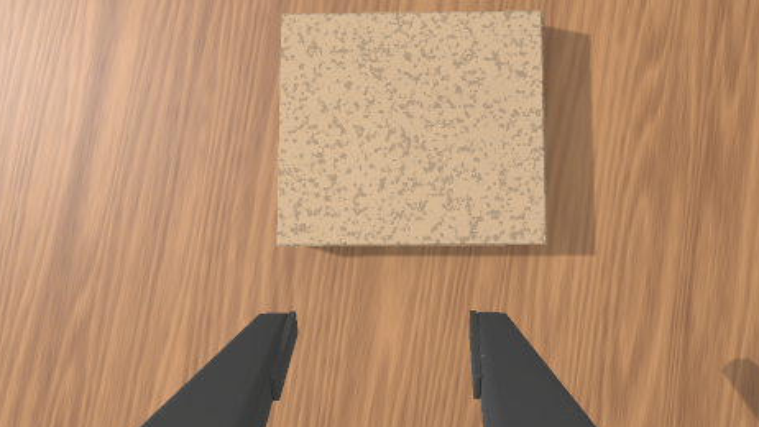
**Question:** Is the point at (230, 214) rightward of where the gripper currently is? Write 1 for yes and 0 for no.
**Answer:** 0

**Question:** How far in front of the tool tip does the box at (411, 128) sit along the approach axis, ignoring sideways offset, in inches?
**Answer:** 4.5in or so.

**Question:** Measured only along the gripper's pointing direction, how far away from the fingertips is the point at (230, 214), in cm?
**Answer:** Around 11.8cm forward.

